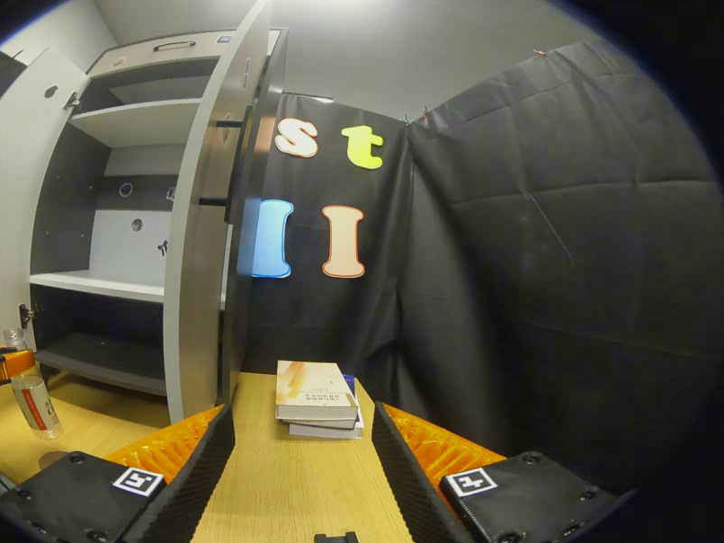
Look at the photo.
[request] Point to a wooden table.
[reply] [275, 497]
